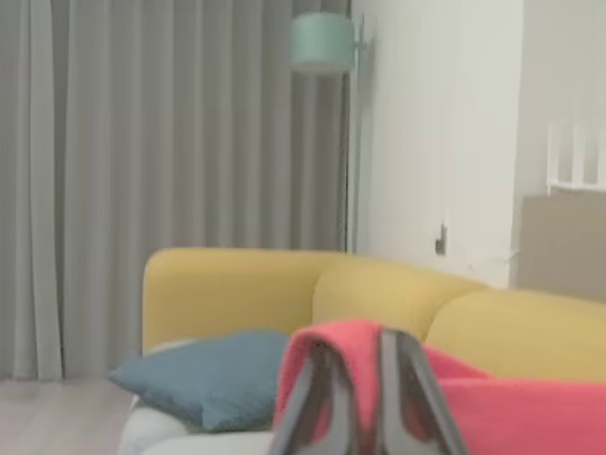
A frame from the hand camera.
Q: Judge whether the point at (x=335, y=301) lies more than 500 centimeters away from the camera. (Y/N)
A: N
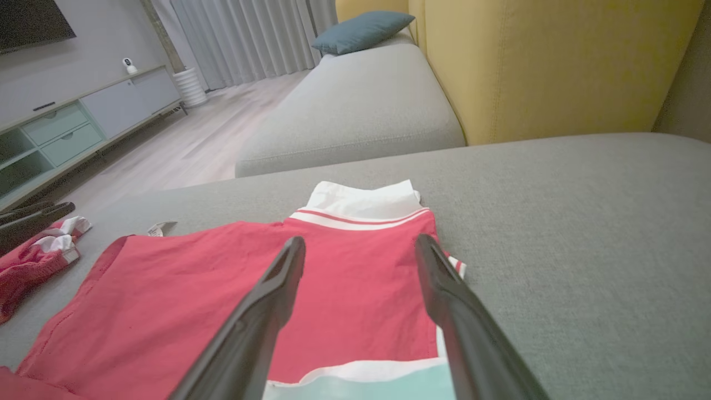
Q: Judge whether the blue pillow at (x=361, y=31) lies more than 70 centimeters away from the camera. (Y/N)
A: Y
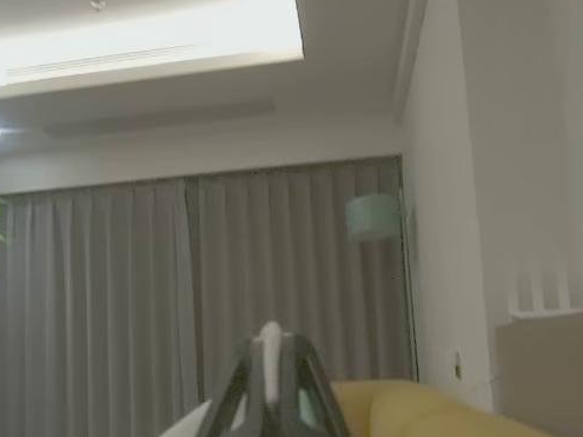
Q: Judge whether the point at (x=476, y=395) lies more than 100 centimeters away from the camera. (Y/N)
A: Y
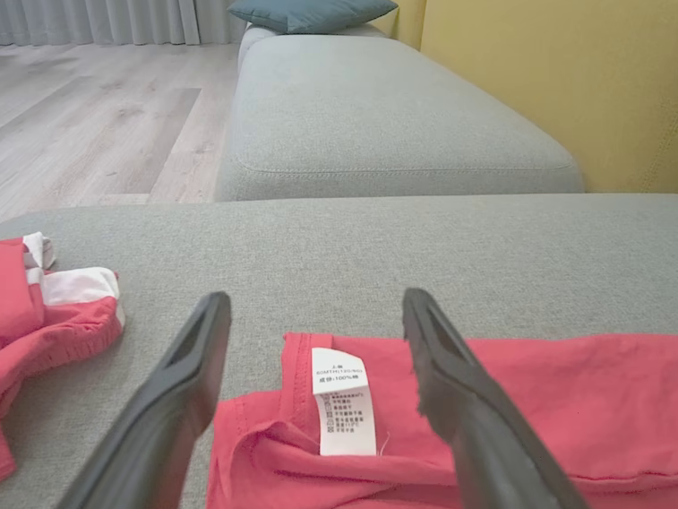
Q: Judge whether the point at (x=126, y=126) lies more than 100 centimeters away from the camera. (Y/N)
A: Y
